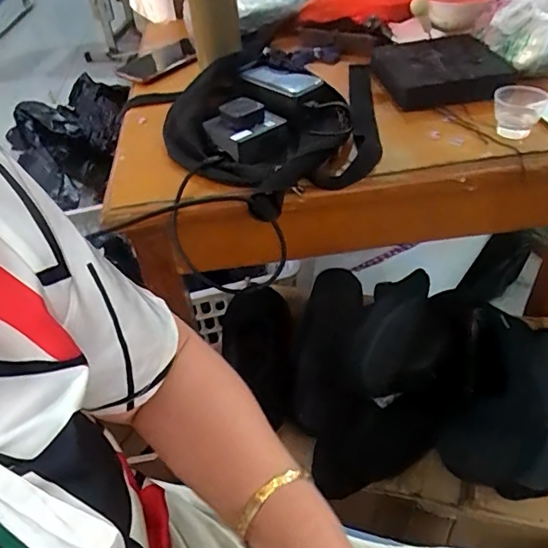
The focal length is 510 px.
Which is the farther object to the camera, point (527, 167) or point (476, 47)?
point (476, 47)

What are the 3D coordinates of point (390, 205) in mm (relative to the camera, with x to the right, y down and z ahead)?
(131, -77, 569)

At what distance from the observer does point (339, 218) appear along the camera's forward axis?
583 mm

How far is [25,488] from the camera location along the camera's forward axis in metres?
0.212

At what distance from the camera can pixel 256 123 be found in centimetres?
58.1

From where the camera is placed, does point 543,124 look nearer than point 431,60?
Yes

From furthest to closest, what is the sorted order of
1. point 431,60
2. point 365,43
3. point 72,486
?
1. point 365,43
2. point 431,60
3. point 72,486

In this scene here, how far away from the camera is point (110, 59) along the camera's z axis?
2392 millimetres

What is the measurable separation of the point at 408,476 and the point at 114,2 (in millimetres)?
2525

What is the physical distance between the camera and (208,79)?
26.79 inches

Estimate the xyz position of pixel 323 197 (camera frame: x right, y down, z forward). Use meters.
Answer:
(0.054, -0.083, 0.552)

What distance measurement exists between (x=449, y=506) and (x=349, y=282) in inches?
12.02

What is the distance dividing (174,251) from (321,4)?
0.540 m

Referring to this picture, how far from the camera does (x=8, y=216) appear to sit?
0.760 ft

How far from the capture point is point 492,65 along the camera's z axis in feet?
2.157

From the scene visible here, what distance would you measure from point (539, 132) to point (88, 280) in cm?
51.6

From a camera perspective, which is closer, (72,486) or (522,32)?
(72,486)

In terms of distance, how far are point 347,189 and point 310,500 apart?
1.084 feet

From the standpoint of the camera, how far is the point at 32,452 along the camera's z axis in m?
0.224

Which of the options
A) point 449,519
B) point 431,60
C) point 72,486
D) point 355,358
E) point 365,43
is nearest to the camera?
point 72,486

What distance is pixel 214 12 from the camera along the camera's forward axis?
0.684 meters

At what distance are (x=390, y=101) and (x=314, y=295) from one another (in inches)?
10.84

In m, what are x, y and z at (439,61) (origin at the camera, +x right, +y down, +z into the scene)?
(0.211, -0.271, 0.650)
